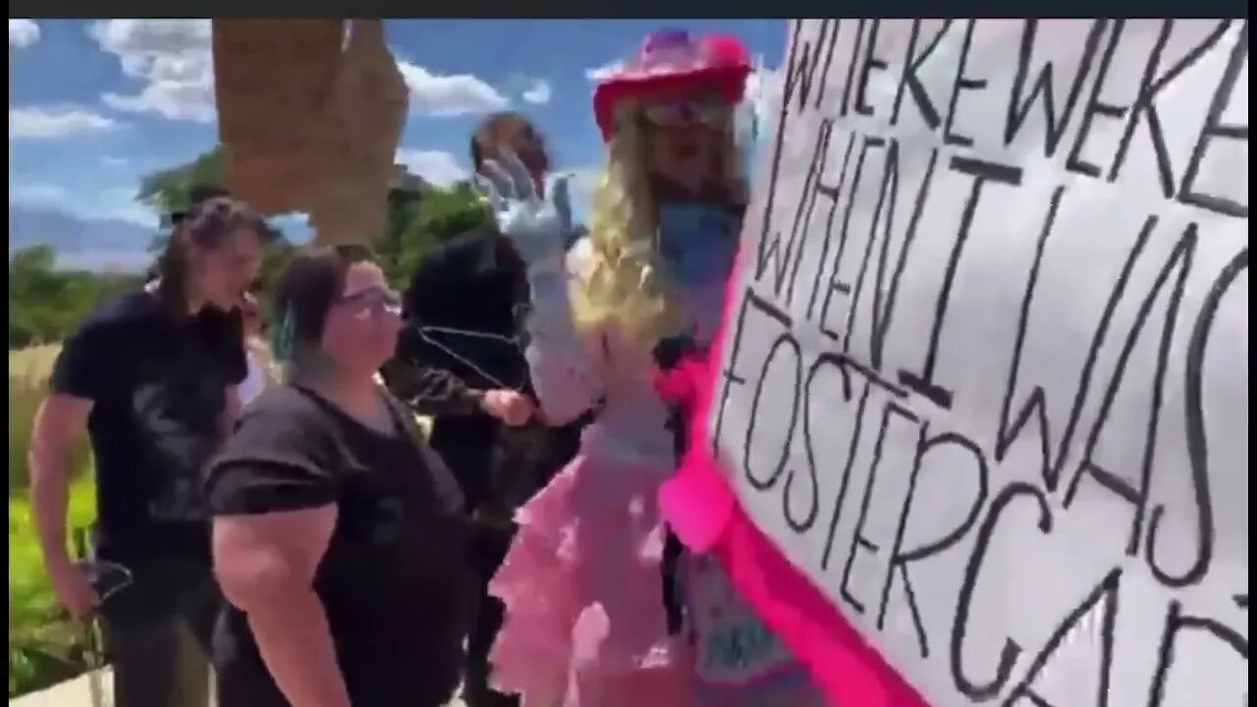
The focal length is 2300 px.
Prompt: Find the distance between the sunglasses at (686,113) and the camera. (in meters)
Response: It's roughly 3.89 m from the lens.

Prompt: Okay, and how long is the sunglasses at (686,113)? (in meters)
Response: I'd guess 0.15 m.

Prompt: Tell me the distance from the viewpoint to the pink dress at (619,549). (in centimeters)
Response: Around 399 cm.

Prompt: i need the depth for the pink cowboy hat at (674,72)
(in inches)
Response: 153 in from the camera.

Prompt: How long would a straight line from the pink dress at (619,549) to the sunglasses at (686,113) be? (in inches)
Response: 30 in

